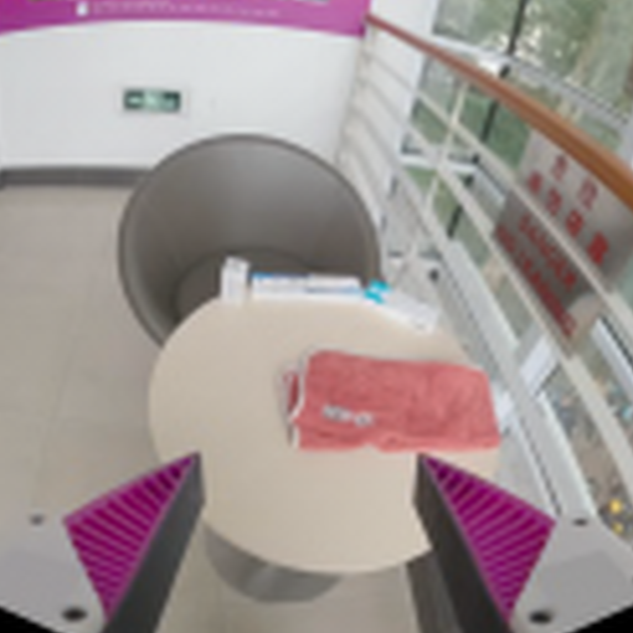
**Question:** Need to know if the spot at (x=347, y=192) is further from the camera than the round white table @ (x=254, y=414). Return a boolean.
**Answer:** True

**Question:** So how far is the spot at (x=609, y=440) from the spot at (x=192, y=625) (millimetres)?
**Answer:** Just about 1193 millimeters.

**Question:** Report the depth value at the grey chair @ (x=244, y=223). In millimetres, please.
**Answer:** The camera is 1482 millimeters from the grey chair @ (x=244, y=223).

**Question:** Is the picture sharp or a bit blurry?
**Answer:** A bit blurry

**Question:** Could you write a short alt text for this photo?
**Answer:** A gripper's view of a round table with a folded reddish cloth and small white boxes, beside a grey chair and a railing.

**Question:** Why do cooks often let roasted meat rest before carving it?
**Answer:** Resting helps the meat hold on to its juices, so less runs out when it's cut.

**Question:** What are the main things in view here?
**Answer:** Round table, folded cloth, small boxes, chair, railing, sign, gripper

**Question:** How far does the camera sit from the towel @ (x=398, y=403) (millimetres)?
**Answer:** The depth is 734 millimeters.

